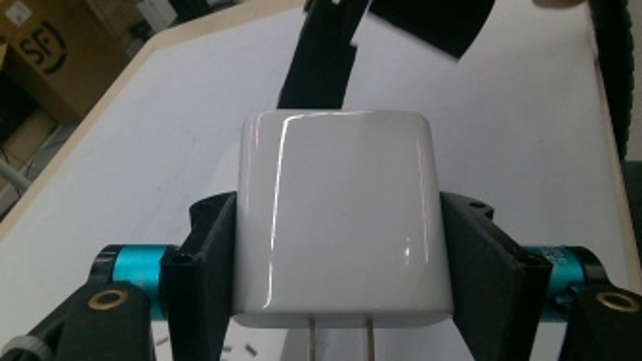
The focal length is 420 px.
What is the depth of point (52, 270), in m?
0.35
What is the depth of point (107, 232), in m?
0.35
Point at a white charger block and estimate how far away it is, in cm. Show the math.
Position in the image: (341, 245)
Edge pixels: (237, 219), (440, 219)
Size in the image = 440 - 237 = 203 px
Actual size: about 4.3 cm
Depth = focal length * actual size / size in the image = 420 * 4.3 / 203 = 8.9 cm
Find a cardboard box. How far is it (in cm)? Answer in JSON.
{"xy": [67, 60], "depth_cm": 223.7}
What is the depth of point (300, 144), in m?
0.10
